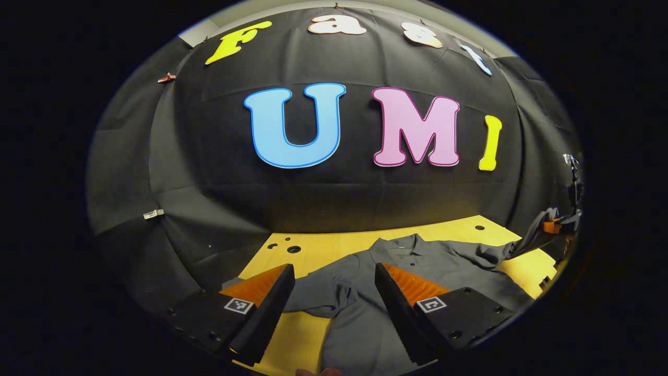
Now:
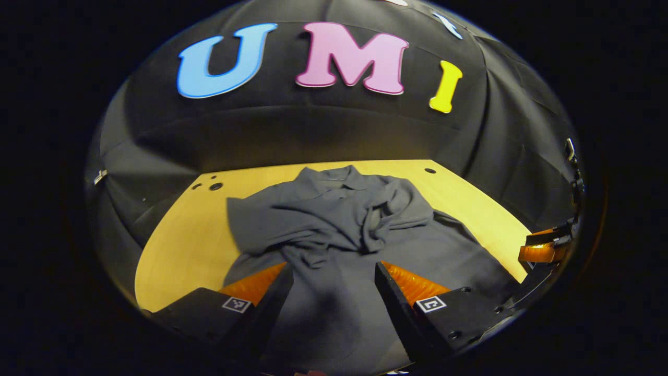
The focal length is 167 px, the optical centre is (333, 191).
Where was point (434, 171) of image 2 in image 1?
[483, 227]
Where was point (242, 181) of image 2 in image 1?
[319, 246]
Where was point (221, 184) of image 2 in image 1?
[298, 247]
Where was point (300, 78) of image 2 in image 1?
[377, 157]
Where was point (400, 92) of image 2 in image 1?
[456, 162]
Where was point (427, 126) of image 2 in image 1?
[477, 185]
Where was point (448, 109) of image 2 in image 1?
[493, 167]
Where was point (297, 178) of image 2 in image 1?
[373, 247]
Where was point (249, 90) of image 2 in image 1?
[329, 164]
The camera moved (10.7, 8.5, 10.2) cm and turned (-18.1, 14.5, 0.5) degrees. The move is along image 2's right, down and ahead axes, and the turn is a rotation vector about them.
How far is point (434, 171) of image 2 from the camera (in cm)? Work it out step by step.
In image 1: (483, 227)
Lens distortion: too large to triangulate
Depth by eye: about 61.4 cm
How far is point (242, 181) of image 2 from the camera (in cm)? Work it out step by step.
In image 1: (319, 246)
Lens distortion: too large to triangulate
Depth by eye: about 51.2 cm
